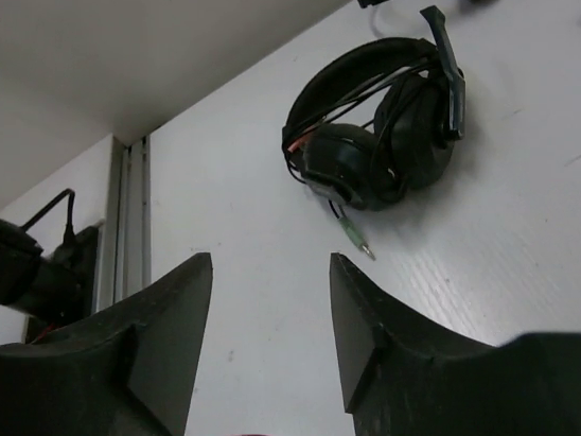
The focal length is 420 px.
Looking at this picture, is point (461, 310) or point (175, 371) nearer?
point (175, 371)

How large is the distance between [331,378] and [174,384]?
0.698 ft

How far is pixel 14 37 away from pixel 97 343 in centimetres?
62.5

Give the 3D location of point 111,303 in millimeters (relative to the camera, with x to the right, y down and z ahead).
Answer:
(-198, 95, 459)

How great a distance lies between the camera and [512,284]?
0.27m

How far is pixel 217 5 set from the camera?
1.842 ft

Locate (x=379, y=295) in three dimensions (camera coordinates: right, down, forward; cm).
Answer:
(2.2, 1.9, 10.3)

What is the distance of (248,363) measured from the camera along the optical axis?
0.33 meters

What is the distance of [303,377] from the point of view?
303 millimetres

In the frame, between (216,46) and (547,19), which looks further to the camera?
(216,46)

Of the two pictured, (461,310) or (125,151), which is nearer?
(461,310)

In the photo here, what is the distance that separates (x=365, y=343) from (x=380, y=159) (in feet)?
0.74

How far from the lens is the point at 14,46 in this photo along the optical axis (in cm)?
53.9

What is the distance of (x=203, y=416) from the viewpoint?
0.33 m

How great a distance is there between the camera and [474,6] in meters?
0.42

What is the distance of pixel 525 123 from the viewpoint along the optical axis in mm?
324

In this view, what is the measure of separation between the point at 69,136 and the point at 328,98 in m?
0.44

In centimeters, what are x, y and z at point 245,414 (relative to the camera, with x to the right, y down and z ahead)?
(-3.3, 14.5, 30.9)

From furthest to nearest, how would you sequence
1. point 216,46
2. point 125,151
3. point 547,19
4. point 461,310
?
1. point 125,151
2. point 216,46
3. point 547,19
4. point 461,310

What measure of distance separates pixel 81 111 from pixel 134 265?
0.30 metres

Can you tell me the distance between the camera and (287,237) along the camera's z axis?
1.245 feet

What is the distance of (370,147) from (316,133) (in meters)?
0.06

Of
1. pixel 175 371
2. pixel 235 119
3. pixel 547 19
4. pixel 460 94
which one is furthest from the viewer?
pixel 235 119
